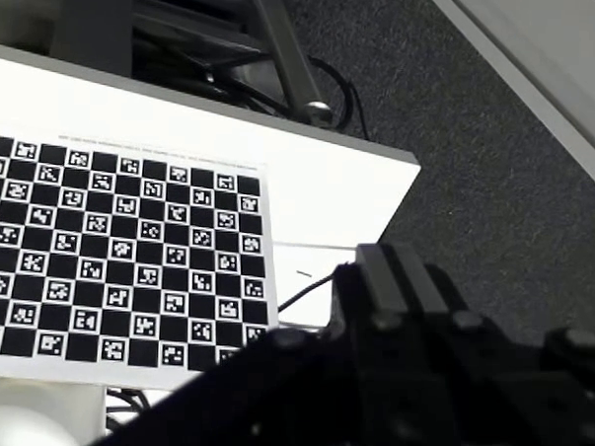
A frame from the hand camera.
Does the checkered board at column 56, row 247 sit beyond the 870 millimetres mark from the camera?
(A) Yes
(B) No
B
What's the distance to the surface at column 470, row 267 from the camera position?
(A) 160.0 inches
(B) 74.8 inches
B
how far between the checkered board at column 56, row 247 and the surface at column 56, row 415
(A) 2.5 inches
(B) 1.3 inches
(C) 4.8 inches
C
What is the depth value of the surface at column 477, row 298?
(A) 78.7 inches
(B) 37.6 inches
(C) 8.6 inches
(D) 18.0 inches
A
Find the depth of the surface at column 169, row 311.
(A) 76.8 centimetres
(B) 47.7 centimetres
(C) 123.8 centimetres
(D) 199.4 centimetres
B
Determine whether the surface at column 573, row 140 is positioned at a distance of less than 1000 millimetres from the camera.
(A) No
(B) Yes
B
